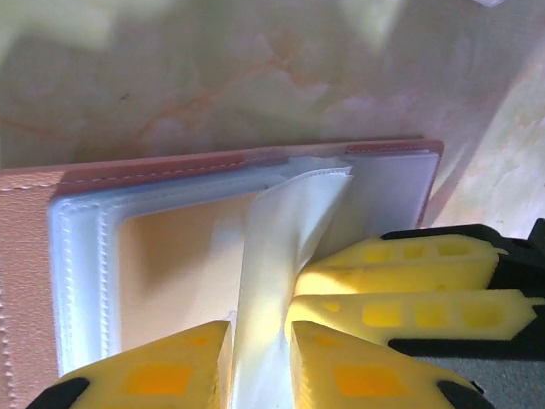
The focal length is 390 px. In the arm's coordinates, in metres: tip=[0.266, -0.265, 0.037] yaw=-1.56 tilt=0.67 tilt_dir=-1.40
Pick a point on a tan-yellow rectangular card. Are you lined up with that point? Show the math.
Tan-yellow rectangular card: pixel (171, 268)
Going straight down, the gripper lands at: (217, 276)
Error right in the image ≈ -0.013 m
Error up in the image ≈ 0.008 m
Image right, in the arm's axes = (cos(yaw), sin(yaw)) = (cos(-1.56), sin(-1.56)) = (0.011, -1.000)
Image up, in the arm's axes = (-sin(yaw), cos(yaw)) = (1.000, 0.011)
Move = error right × image right + error up × image up = -0.013 × (0.011, -1.000) + 0.008 × (1.000, 0.011) = (0.008, 0.013) m
New position = tip + move = (0.266, -0.265) + (0.008, 0.013) = (0.274, -0.252) m
Length of the move = √(0.008² + 0.013²) = 0.015 m
Lined up (within 0.02 m)? 0.015 < 0.02, so yes
